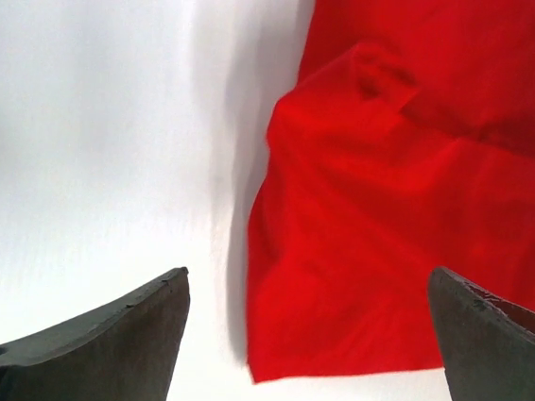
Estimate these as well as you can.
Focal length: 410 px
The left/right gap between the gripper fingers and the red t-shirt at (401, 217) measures 0.058 meters right.
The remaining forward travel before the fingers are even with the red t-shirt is 0.088 meters.
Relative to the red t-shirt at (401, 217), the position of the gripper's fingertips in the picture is lower.
